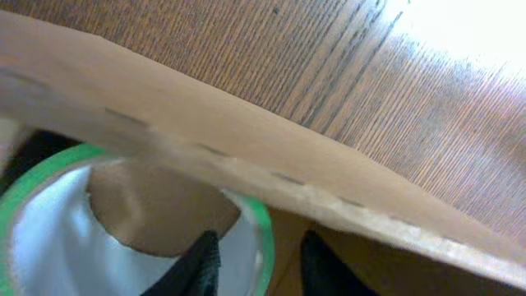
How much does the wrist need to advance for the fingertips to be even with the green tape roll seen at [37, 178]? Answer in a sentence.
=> Projected onto the approach axis, the distance from the fingertips to the green tape roll seen at [37, 178] comes to 0.5 inches.
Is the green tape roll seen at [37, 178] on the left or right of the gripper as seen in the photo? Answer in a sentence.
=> Measured against the claw, the green tape roll seen at [37, 178] lies left.
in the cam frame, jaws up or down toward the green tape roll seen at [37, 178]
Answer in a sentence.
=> Seen from the hand camera, aiming at the green tape roll seen at [37, 178] calls for a shift up.
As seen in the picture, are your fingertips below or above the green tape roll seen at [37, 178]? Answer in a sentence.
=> In the picture, the fingertips are below the green tape roll seen at [37, 178].
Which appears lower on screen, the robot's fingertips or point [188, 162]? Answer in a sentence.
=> The robot's fingertips are lower in the photo.
